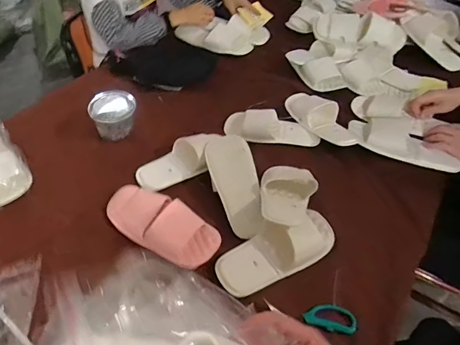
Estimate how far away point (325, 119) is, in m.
0.911
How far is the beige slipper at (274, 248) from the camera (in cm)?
68.6
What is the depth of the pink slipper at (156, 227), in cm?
72.1
